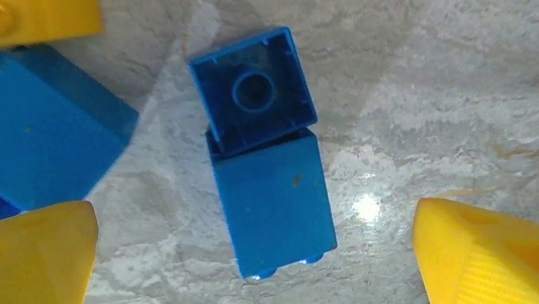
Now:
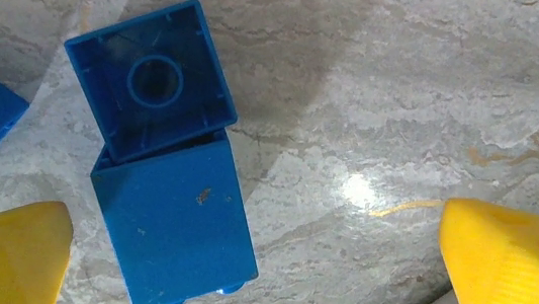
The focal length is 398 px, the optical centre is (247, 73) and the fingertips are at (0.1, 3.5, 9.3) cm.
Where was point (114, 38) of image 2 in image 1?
[224, 58]
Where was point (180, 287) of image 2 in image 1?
[276, 256]
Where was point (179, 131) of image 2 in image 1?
[273, 130]
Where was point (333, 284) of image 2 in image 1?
[384, 265]
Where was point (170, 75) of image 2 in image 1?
[265, 87]
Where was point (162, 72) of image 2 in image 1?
[258, 84]
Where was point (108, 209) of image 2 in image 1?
[223, 191]
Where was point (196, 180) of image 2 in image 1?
[291, 168]
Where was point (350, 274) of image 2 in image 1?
[398, 256]
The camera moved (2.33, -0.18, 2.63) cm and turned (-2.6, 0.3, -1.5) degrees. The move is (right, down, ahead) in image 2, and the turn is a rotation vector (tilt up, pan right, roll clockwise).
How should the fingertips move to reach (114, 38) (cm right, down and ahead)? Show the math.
In image 1: (224, 58)
Lens distortion: small
With the camera's turn undone = (224, 58) rotated by (2.6, -0.3, 1.5) degrees = (222, 39)
Disparity in x = 222 - 114 = 108 px
Pixels from centre = 222 - 247 = -25 px
Depth = (focal length * move right - pixels from centre * move ahead) / disparity = (398 * 2.33 - (-25) * 2.63) / 108 = (927.34 - (-65.75)) / 108 = 993.09 / 108 = 9.2 cm
Right of the camera = (x - centre x) * depth / focal length = (114 - 247) * 9.2 / 398 = -3.1 cm
Down from the camera = (y - centre y) * depth / focal length = (38 - 73) * 9.2 / 398 = -0.8 cm
Offset = (right, down, depth) - fingertips = (-3.1, -0.8, 9.2) - (0.1, 3.5, 9.3) = (-3.2, -4.3, -0.1) cm
Would closing now pinch that exact spot? no
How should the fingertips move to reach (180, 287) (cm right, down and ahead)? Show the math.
In image 1: (276, 256)
Lens distortion: small
With the camera's turn undone = (276, 256) rotated by (2.6, -0.3, 1.5) degrees = (269, 235)
Disparity in x = 269 - 180 = 89 px
Pixels from centre = 269 - 247 = 22 px
Depth = (focal length * move right - pixels from centre * move ahead) / disparity = (398 * 2.33 - 22 * 2.63) / 89 = (927.34 - 57.86) / 89 = 869.48 / 89 = 9.8 cm
Right of the camera = (x - centre x) * depth / focal length = (180 - 247) * 9.8 / 398 = -1.6 cm
Down from the camera = (y - centre y) * depth / focal length = (287 - 73) * 9.8 / 398 = 5.3 cm
Offset = (right, down, depth) - fingertips = (-1.6, 5.3, 9.8) - (0.1, 3.5, 9.3) = (-1.7, 1.8, 0.5) cm
Would closing now pinch that exact spot? maybe
